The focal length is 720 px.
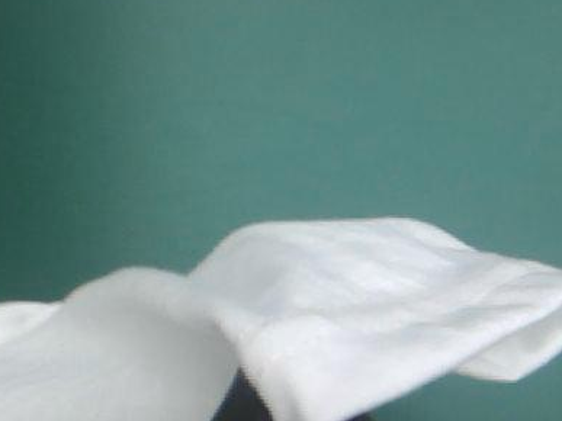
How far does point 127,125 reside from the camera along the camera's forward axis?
0.919 feet

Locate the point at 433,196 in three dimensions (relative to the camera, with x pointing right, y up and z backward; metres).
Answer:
(0.058, 0.005, -0.273)

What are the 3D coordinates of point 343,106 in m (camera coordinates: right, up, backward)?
(0.024, 0.040, -0.277)

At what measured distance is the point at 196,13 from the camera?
283 millimetres

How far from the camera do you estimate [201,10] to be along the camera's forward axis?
0.927 feet

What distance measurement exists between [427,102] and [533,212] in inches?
2.27

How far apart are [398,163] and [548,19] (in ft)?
0.26

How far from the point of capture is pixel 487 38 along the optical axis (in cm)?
27.7

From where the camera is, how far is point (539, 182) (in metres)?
0.27

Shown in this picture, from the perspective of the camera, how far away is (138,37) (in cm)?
28.3

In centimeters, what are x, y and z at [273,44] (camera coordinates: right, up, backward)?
(-0.3, 6.5, -28.0)

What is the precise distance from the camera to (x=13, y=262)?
0.909ft

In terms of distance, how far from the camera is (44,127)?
0.28m

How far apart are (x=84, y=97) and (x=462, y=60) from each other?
147 mm

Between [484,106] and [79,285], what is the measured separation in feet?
0.56

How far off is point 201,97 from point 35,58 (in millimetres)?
67

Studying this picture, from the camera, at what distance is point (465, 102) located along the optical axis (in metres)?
0.28

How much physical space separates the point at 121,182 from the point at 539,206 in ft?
0.52
